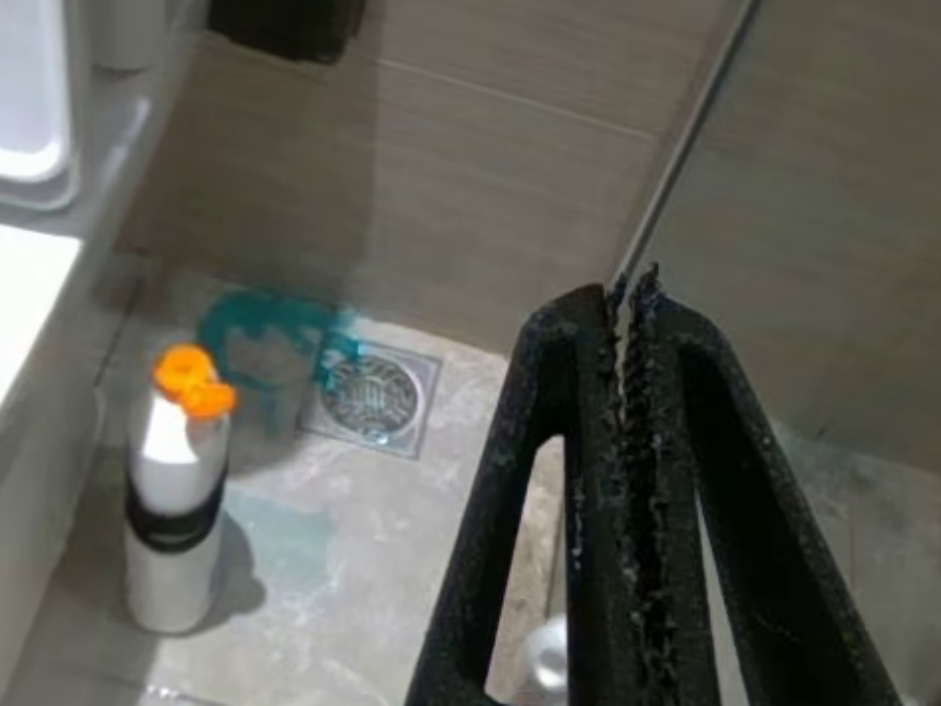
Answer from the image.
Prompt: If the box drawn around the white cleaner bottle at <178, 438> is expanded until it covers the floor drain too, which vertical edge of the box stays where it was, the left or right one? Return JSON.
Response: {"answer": "left"}

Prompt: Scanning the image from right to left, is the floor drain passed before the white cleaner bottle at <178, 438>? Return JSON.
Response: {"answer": "yes"}

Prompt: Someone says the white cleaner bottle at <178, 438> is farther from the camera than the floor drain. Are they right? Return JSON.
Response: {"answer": "no"}

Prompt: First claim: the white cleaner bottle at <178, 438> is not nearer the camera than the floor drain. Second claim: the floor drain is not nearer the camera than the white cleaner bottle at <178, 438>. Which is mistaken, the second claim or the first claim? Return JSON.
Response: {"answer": "the first claim"}

